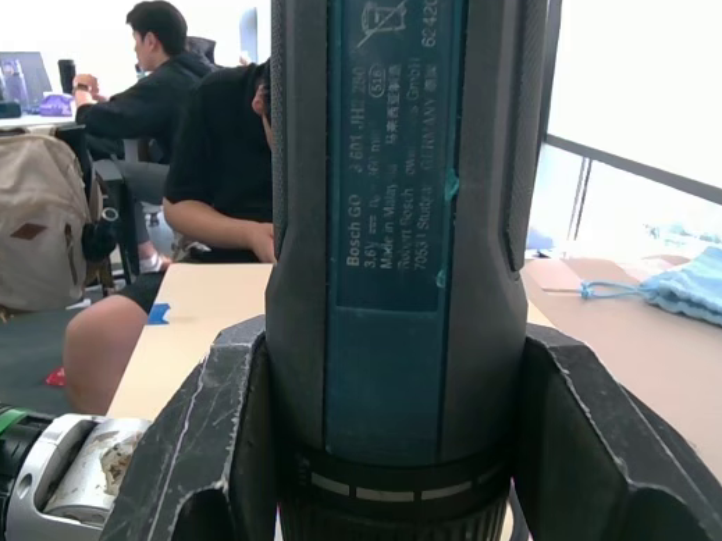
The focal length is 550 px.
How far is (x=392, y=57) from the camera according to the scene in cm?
6.1

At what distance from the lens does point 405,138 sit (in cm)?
6.3

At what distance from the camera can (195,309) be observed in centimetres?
53.5

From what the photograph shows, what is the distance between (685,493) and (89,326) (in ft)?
3.428

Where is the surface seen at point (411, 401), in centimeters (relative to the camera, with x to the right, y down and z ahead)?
(0.6, 1.7, 7.0)

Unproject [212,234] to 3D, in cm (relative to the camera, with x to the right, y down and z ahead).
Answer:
(-31.7, -7.6, 117.6)

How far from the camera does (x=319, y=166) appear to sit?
0.212 ft

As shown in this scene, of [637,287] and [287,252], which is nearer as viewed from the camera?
[287,252]

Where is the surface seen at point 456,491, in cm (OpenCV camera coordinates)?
(1.3, 3.0, 7.5)

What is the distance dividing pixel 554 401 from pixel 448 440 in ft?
0.047

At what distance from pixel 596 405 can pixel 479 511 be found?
0.98 inches

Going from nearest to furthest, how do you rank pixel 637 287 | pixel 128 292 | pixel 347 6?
pixel 347 6, pixel 637 287, pixel 128 292

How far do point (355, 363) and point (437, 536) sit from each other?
0.092ft

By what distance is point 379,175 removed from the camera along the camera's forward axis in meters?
0.064

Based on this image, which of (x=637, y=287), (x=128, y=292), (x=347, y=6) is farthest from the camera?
(x=128, y=292)

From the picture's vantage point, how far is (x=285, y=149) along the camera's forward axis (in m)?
0.066

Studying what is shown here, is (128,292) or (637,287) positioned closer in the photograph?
(637,287)

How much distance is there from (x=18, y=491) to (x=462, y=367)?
0.219 metres

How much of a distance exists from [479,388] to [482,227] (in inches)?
0.84

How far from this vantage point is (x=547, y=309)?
572mm

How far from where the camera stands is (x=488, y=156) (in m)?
0.064

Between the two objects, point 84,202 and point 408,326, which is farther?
point 84,202

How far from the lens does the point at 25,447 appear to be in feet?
0.733
